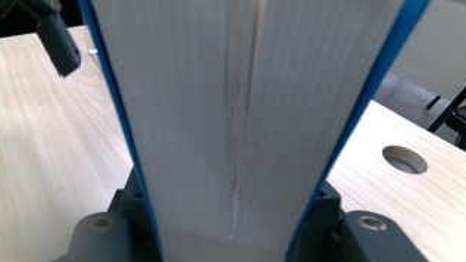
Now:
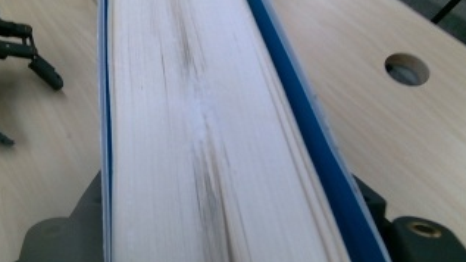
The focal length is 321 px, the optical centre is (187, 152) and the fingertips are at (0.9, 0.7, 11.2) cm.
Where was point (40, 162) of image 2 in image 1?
[22, 212]
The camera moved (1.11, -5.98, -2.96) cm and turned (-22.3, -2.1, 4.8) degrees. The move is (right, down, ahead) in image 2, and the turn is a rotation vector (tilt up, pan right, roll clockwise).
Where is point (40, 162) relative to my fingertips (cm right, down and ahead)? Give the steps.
In image 1: (22, 212)
Lens distortion: small
Without the rotation = (22, 212) rotated by (22.3, 2.1, -4.8) degrees = (38, 99)
Disparity in y = 99 − 162 = -63 px
Pixels from centre = 99 − 152 = -53 px
Depth = (focal length × move down − pixels from centre × move ahead) / disparity = (321 × (-5.98) − (-53) × (-2.96)) / (-63) = (-1919.58 − 156.88) / (-63) = -2076.46 / (-63) = 33.0 cm
Right of the camera = (x − centre x) × depth / focal length = (40 − 187) × 33.0 / 321 = -15.1 cm
Down from the camera = (y − centre y) × depth / focal length = (162 − 152) × 33.0 / 321 = 1.0 cm
Offset = (right, down, depth) − fingertips = (-15.1, 1.0, 33.0) − (0.9, 0.7, 11.2) = (-16.0, 0.3, 21.8) cm
Between the fingers? no
